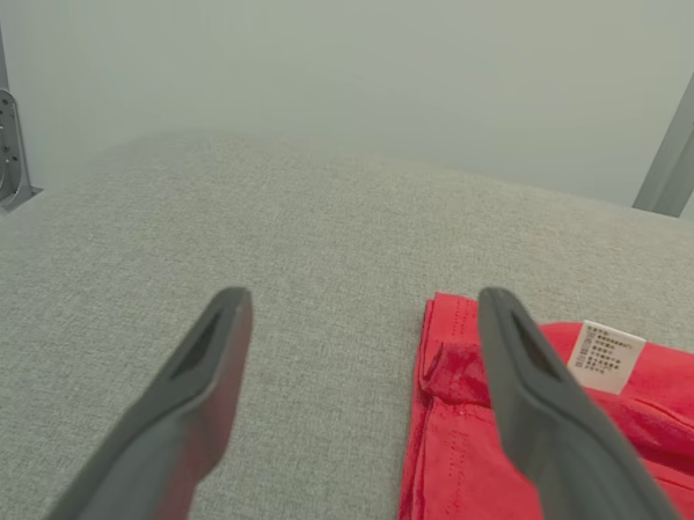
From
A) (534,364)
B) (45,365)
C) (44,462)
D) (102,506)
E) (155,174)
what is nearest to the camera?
(102,506)

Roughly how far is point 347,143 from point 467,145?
0.175m

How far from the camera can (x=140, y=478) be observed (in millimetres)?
67

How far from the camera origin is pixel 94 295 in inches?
11.90

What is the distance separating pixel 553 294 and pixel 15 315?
12.02 inches

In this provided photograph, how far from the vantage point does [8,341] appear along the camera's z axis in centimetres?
26.9

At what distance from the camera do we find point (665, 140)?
30.47 inches

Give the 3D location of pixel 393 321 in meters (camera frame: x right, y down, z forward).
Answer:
(0.026, 0.034, 0.310)

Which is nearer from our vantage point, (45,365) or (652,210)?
(45,365)

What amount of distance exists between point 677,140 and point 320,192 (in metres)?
0.592

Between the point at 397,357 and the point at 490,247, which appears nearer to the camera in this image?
the point at 397,357

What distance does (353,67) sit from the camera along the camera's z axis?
2.578ft

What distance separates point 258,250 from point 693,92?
2.209ft

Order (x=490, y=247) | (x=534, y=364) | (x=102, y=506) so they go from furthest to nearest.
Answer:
1. (x=490, y=247)
2. (x=534, y=364)
3. (x=102, y=506)

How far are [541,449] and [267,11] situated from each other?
2.591 feet

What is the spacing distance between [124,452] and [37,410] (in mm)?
202

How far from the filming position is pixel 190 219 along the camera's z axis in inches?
14.96

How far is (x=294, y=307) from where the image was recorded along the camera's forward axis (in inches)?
12.21

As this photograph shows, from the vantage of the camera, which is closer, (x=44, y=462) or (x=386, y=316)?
(x=44, y=462)

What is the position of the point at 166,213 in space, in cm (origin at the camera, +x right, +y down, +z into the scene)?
(-12.2, -3.2, 38.4)

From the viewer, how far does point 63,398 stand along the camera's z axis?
0.243 m

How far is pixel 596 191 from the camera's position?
0.821 m

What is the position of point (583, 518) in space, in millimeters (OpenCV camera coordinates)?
(28, 31, 65)
